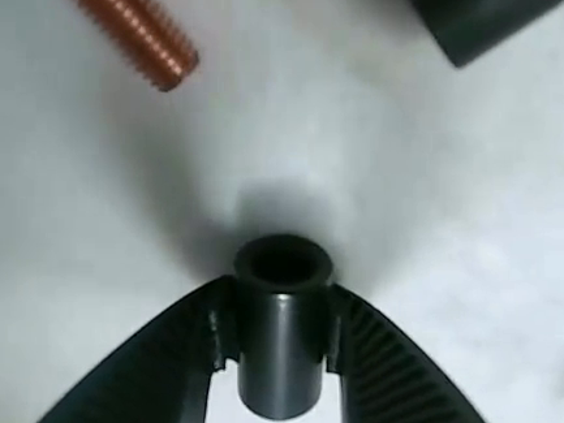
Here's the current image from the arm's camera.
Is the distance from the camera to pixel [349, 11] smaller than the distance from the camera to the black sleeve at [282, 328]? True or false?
true
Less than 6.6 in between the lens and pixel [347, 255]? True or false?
true
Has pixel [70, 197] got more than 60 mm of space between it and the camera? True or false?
true
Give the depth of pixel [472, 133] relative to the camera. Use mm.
105 mm from the camera.
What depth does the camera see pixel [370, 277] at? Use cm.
It's 12.8 cm away.
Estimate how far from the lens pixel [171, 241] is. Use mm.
Depth: 128 mm.
